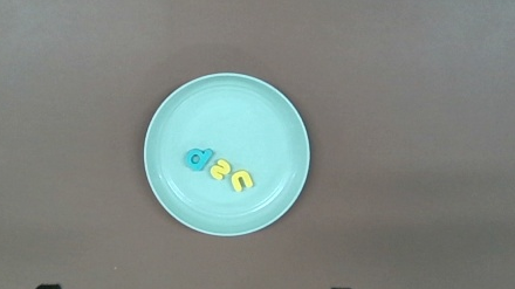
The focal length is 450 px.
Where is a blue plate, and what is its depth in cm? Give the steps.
Location: (233, 116)
Endpoints: (144, 155), (309, 155)
Size in the image = 309 - 144 = 165 px
True size ~ 19.9 cm
Distance from the camera = focal length * true size / size in the image = 450 * 19.9 / 165 = 54.3 cm
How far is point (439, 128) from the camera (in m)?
0.560
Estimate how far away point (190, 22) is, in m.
0.548
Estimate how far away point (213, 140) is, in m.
0.560
